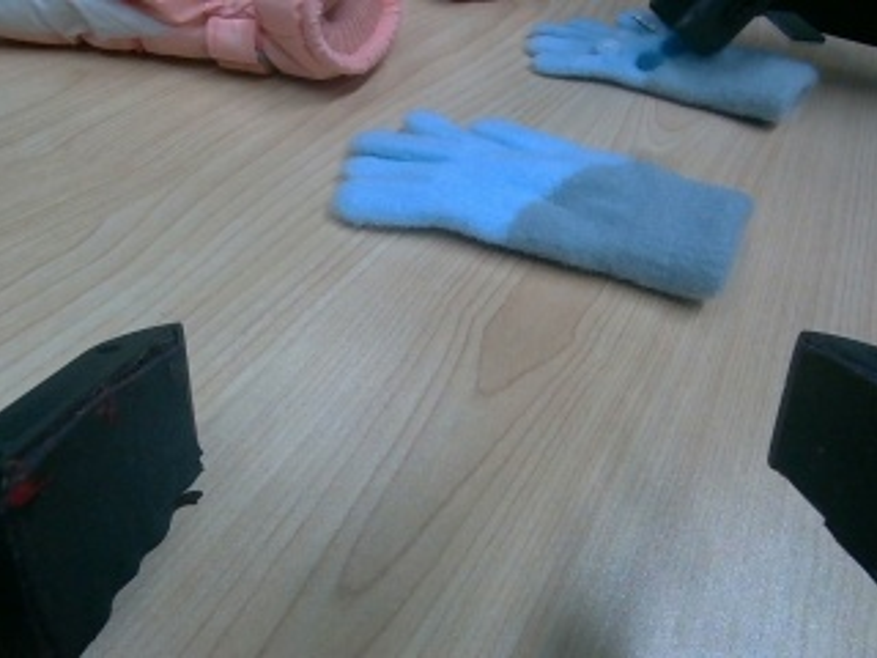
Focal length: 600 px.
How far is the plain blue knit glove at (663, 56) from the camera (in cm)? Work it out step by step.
Actual size ~ 13.7 cm
Opposite edges: (532, 29), (805, 87)
Apparent size = sqrt((805 - 532)**2 + (87 - 29)**2) = 279 px
Distance = focal length * actual size / apparent size = 600 * 13.7 / 279 = 29.5 cm
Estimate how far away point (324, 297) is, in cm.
17.1
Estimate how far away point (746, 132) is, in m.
0.265
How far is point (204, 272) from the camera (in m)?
0.174
